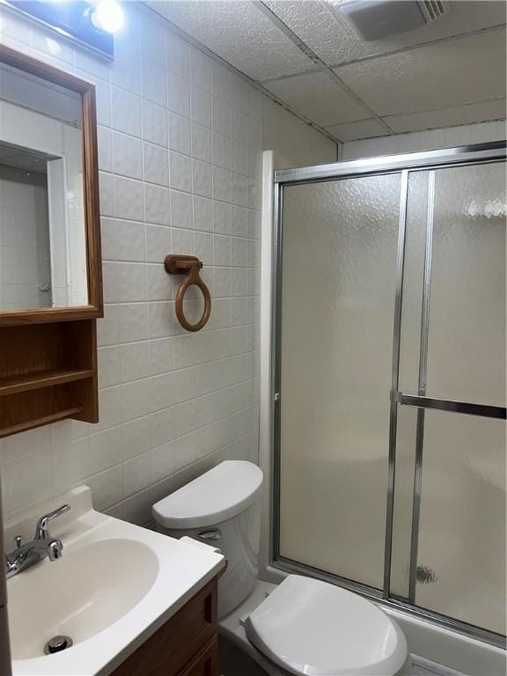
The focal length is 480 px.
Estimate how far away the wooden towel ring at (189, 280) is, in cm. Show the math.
Endpoints: (180, 254), (199, 331)
Physical size ≈ 26.5 cm
Size in the image = √((199 - 180)² + (331 - 254)²) = 79 px
Depth = focal length × physical size / size in the image = 480 × 26.5 / 79 = 161.0 cm
